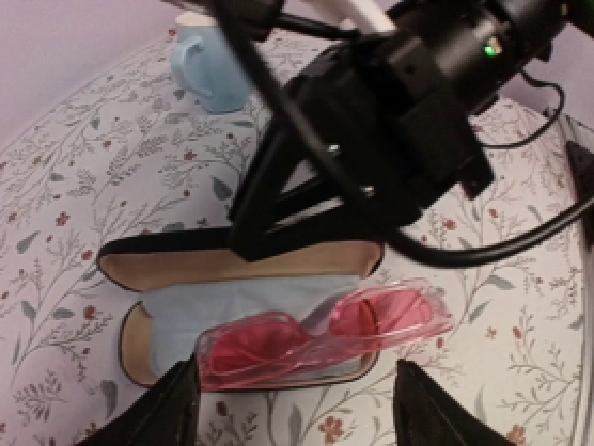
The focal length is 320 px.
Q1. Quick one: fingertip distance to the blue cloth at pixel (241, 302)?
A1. approximately 99 mm

